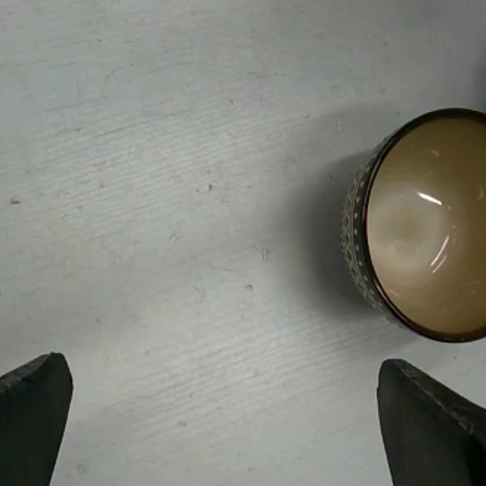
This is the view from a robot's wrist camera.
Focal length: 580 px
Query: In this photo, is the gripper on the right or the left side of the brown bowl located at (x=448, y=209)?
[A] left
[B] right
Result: [A]
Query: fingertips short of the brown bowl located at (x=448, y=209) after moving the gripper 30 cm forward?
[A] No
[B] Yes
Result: [A]
